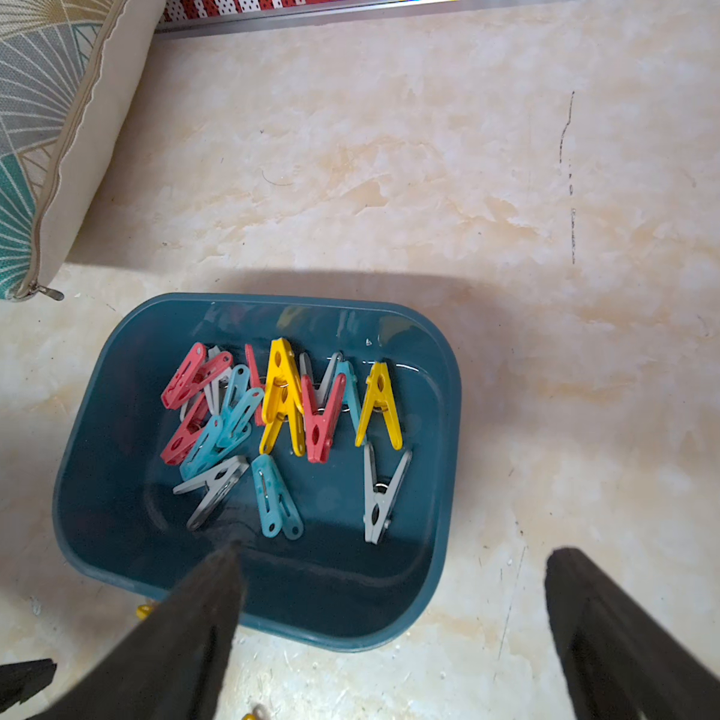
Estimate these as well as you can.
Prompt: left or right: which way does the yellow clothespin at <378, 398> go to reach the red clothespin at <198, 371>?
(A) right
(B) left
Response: B

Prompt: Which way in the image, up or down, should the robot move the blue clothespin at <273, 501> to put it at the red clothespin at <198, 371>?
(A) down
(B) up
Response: B

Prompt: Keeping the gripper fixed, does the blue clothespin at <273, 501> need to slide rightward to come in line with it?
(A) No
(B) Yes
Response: B

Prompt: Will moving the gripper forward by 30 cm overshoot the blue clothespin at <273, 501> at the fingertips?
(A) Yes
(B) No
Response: A

